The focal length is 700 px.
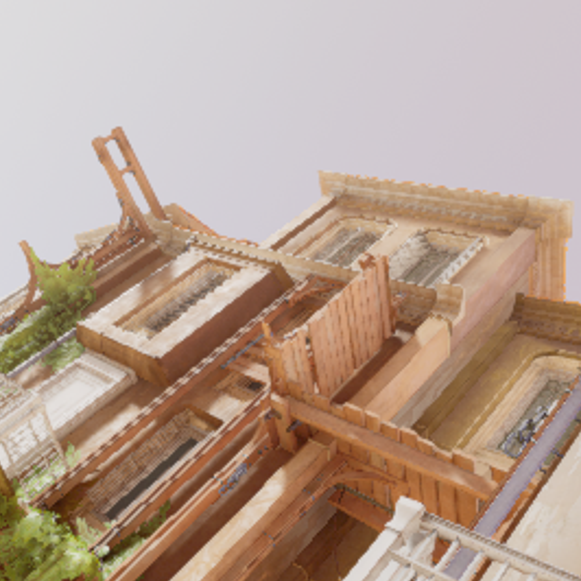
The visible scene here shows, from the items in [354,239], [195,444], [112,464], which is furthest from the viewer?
[354,239]

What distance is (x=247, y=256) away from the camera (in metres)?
16.8

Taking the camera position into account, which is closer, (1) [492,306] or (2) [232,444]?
(2) [232,444]

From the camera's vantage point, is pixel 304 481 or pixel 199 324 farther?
pixel 199 324

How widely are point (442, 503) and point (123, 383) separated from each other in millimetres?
6475

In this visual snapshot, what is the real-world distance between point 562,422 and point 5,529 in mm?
8572

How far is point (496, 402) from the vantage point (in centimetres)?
1508

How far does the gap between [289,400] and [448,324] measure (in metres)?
3.89

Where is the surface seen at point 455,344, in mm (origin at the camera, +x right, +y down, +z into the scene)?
(3044, 1062, 14765)

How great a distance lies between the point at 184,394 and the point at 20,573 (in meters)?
4.73

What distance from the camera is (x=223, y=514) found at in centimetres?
1121

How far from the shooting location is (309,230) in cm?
1864

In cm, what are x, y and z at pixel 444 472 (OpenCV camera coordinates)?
(198, 252, 1035)

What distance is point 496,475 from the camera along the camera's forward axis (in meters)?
10.1

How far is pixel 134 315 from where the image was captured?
15.8 metres

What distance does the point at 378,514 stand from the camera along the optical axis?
12161mm

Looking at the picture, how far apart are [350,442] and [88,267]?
9536 mm

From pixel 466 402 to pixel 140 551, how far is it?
7612 mm

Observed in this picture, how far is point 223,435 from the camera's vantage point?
12.2 meters

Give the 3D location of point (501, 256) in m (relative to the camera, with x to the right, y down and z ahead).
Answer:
(4.19, -0.70, 15.91)

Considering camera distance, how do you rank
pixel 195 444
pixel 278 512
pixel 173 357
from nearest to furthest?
1. pixel 278 512
2. pixel 195 444
3. pixel 173 357

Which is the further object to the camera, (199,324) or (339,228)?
(339,228)

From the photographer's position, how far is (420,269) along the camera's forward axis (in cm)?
1709
